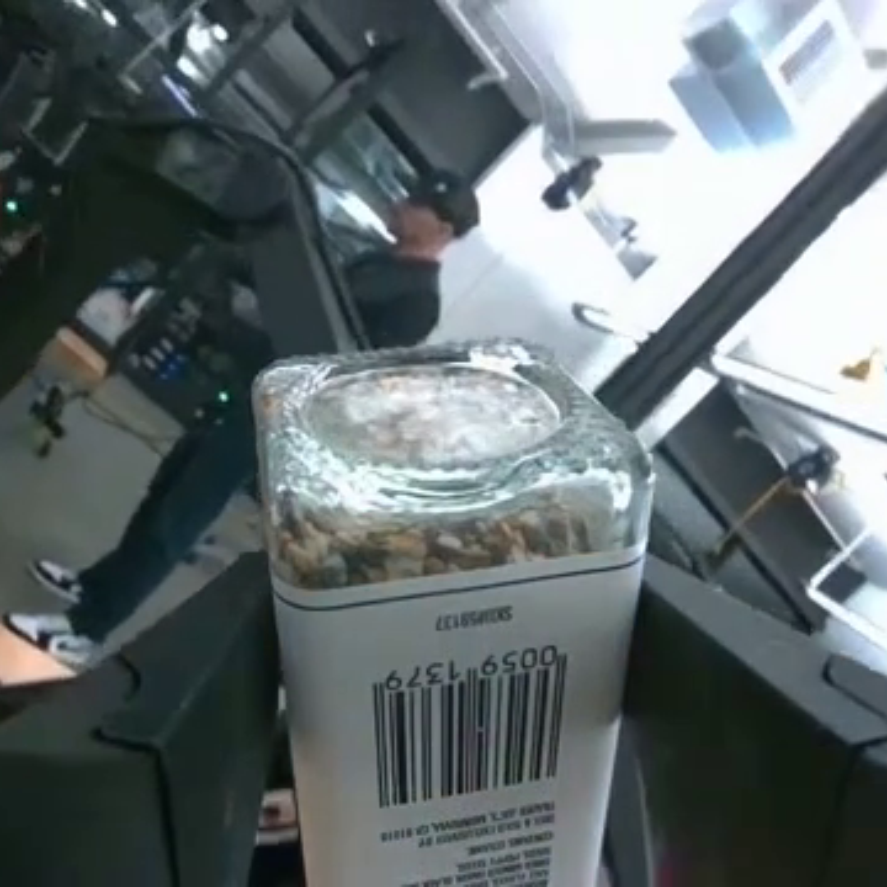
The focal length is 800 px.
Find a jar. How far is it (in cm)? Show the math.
Position in the image: (452, 567)
Edges: (277, 613), (634, 613)
Size in pixels = 634 - 277 = 357 px
Physical size ≈ 4.0 cm
Distance = focal length * physical size / size in pixels = 800 * 4.0 / 357 = 9.0 cm
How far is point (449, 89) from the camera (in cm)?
475.1
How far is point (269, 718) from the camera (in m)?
0.094
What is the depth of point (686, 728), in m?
0.084
